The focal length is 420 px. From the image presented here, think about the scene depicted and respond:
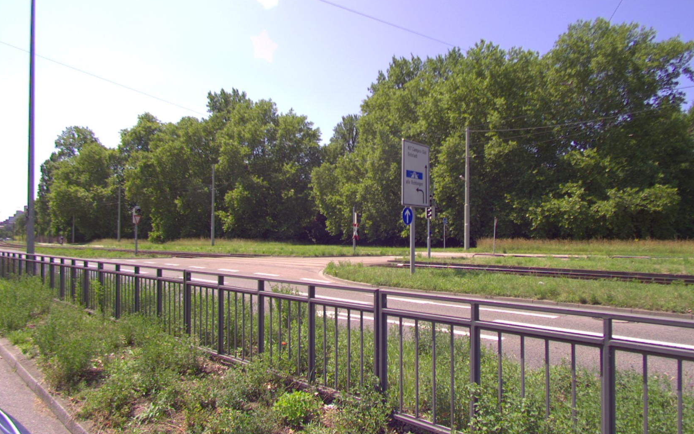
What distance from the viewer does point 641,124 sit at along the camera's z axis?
41866 mm

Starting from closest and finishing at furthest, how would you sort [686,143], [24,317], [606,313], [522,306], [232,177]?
1. [24,317]
2. [606,313]
3. [522,306]
4. [686,143]
5. [232,177]

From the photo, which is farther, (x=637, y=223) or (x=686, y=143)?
(x=686, y=143)

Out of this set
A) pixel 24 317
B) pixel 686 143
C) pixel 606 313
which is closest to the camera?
pixel 24 317

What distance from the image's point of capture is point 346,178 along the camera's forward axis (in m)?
53.9

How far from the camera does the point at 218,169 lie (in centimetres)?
6692

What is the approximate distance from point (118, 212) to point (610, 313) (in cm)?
7631

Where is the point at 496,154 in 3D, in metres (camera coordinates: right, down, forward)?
(14.25, -5.77, 40.05)

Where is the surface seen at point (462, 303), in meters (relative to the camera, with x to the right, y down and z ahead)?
(2.91, 2.10, 10.42)

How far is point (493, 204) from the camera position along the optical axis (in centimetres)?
4195

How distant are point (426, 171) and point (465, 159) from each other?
28590 millimetres

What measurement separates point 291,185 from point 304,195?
7141 mm

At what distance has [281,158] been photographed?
69.0 metres

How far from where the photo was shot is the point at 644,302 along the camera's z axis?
878 centimetres

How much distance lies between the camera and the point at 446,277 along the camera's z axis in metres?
12.7

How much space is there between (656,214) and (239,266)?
36043 millimetres

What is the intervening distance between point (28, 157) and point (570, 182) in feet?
133

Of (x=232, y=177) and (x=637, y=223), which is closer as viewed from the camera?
(x=637, y=223)

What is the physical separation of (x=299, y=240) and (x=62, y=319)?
212ft

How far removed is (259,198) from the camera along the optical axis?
63953mm

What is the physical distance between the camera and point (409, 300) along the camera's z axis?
10.7m

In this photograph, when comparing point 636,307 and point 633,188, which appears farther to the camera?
point 633,188

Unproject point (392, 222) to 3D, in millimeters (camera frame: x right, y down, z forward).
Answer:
(5201, 610, 48249)
